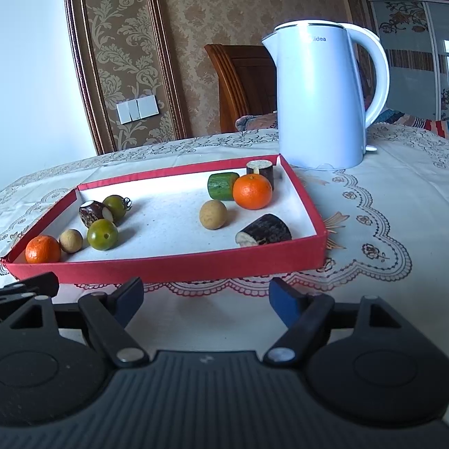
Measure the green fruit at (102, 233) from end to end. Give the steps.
Actual size ≈ 3.4 cm
Edge pixels: (102, 218), (102, 250)
Apparent size = 250 - 218 = 32 px
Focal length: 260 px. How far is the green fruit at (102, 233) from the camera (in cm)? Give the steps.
Depth = focal length * actual size / apparent size = 260 * 3.4 / 32 = 27.6 cm
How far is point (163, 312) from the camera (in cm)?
18.5
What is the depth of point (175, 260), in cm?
19.0
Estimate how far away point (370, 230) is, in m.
0.216
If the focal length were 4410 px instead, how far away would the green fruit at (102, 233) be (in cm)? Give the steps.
Depth = focal length * actual size / apparent size = 4410 * 3.4 / 32 = 468.6 cm
